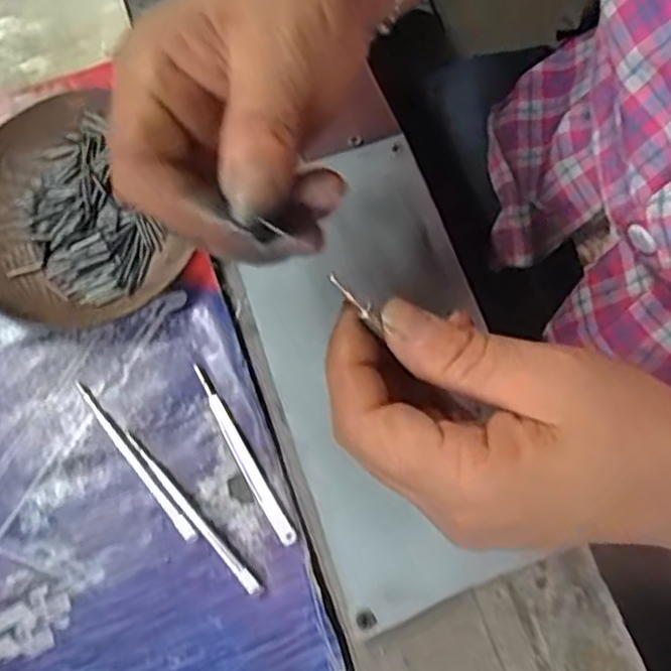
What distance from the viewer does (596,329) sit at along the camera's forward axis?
1.152 ft

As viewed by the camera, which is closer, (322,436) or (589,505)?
(589,505)

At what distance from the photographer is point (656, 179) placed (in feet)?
0.944

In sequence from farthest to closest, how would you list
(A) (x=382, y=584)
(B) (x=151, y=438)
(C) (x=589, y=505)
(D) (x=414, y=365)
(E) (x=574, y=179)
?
(E) (x=574, y=179), (B) (x=151, y=438), (A) (x=382, y=584), (D) (x=414, y=365), (C) (x=589, y=505)

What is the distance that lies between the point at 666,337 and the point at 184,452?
22.8 centimetres

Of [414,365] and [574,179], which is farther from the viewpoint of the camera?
[574,179]

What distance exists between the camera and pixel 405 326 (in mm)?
216

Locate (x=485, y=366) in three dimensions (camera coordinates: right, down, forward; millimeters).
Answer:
(45, 9, 209)

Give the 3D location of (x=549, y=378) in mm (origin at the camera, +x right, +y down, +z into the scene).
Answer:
(62, 12, 202)

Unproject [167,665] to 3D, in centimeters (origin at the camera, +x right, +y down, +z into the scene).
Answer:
(-6.5, 12.9, 27.1)

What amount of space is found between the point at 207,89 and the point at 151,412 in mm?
145

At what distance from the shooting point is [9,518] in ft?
0.950

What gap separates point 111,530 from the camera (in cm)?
28.7

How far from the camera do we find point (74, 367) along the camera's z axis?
0.309 meters

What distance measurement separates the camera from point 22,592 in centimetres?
28.1

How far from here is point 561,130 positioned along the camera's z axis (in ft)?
1.220

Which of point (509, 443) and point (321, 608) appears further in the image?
point (321, 608)

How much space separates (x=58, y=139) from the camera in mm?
333

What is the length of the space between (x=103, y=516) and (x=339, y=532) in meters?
0.099

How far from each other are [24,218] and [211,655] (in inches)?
8.31

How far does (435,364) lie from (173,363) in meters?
0.139

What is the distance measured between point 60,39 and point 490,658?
0.357 metres

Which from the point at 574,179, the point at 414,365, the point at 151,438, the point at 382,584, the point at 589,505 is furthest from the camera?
the point at 574,179
